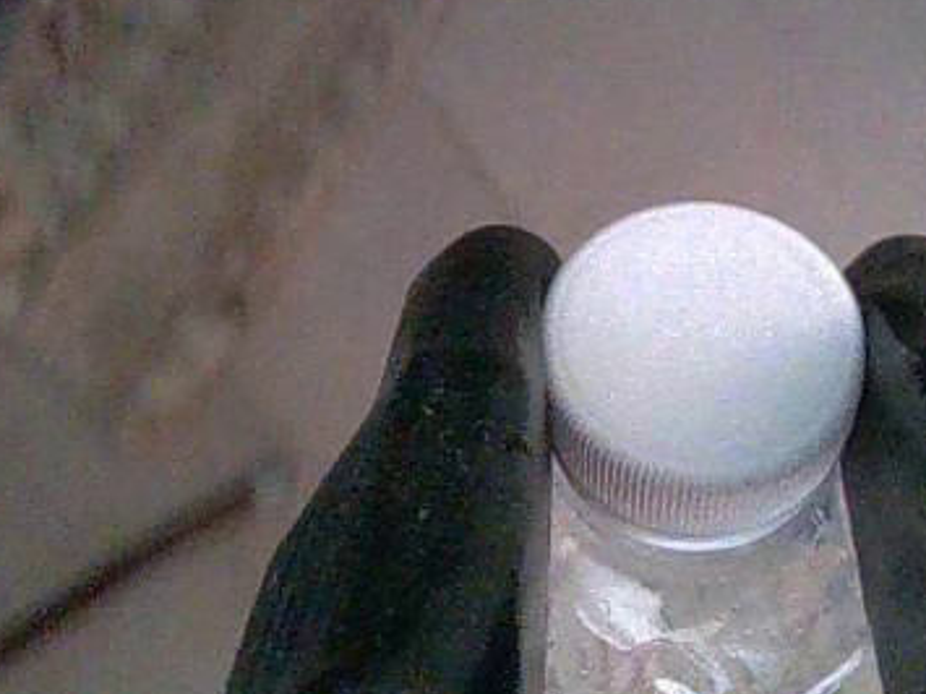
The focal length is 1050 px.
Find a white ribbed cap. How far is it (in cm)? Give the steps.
Position in the image: (705, 337)
Edges: (702, 204), (702, 538)
Size in the image = 538 − 204 = 334 px
True size ≈ 2.8 cm
Depth = focal length × true size ÷ size in the image = 1050 × 2.8 ÷ 334 = 8.8 cm
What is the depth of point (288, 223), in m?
0.750
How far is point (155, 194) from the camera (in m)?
0.772
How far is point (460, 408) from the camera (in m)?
0.070
